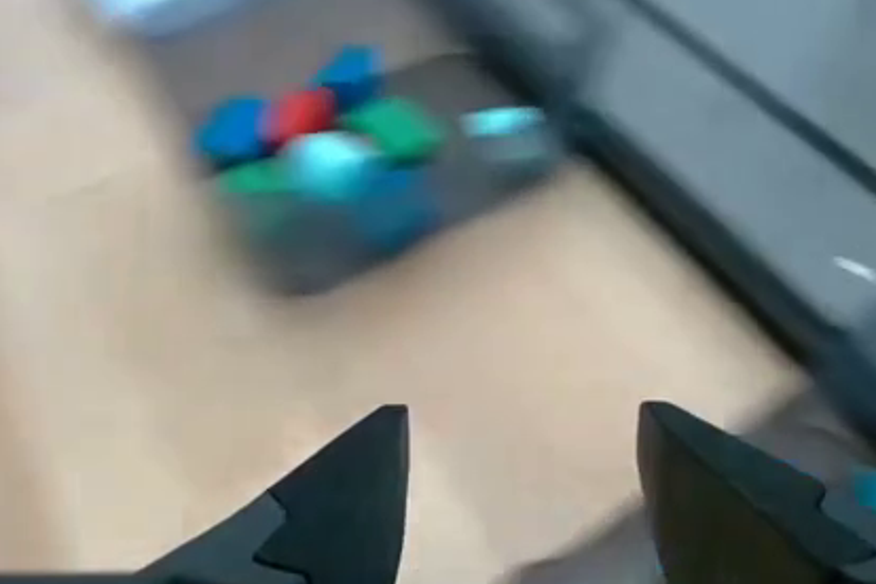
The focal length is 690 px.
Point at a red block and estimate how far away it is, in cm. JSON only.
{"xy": [299, 117], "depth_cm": 34.2}
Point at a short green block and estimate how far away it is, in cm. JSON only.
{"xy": [398, 128], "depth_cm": 34.8}
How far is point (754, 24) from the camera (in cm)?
51.3
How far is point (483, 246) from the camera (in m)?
0.34
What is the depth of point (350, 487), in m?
0.08
